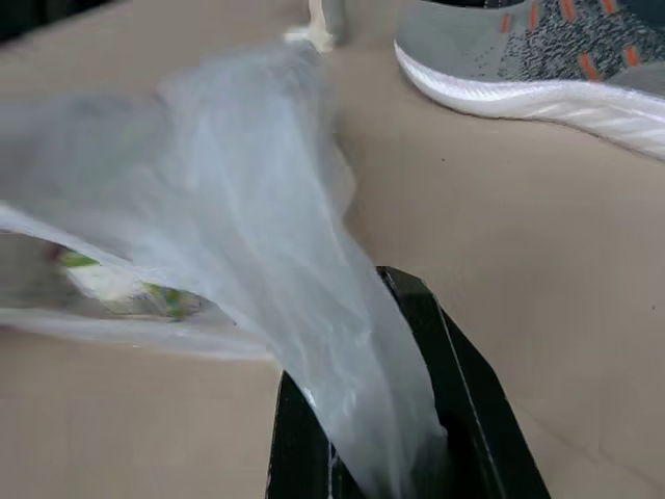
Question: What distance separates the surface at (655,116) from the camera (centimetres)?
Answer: 22.1

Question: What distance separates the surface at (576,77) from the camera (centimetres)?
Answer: 22.7

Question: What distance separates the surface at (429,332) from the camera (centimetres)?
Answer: 6.7

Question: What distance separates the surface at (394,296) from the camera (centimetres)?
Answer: 7.0

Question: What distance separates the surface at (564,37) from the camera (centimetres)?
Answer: 23.2

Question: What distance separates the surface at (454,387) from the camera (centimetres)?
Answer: 6.2

